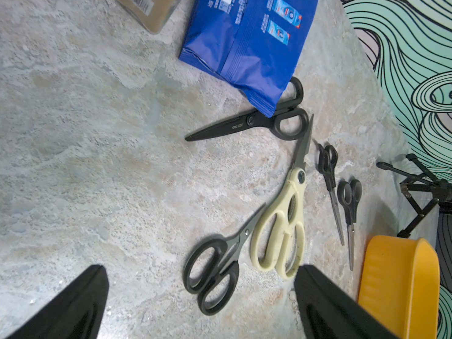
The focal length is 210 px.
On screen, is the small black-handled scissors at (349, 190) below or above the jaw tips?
Above
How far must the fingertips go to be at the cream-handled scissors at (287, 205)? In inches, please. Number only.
6.9
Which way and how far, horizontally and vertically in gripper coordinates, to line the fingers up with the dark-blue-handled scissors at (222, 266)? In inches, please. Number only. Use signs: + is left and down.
(-0.8, 3.4)
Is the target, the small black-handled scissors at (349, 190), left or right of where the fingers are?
right
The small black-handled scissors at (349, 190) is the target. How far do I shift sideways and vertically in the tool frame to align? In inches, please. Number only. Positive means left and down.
(-9.3, 4.0)
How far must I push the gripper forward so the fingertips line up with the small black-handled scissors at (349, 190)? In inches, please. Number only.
8.2
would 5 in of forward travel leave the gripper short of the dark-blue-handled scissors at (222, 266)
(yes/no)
No
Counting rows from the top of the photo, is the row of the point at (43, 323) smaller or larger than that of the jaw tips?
Larger
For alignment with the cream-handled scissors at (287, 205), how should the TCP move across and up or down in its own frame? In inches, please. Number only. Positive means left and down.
(-4.0, 2.6)
